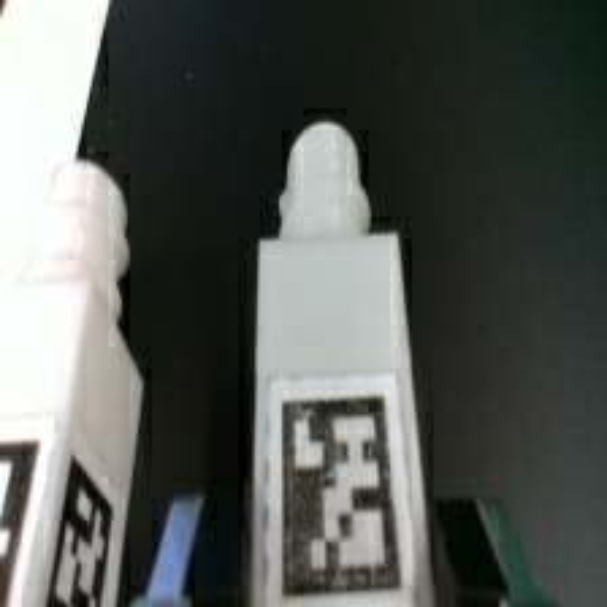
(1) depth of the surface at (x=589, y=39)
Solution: approx. 15 cm
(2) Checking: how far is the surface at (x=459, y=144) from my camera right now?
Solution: approx. 14 cm
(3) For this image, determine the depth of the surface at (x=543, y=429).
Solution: approx. 11 cm
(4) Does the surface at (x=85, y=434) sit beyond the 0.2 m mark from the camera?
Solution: no
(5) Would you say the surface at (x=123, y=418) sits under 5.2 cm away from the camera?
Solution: no
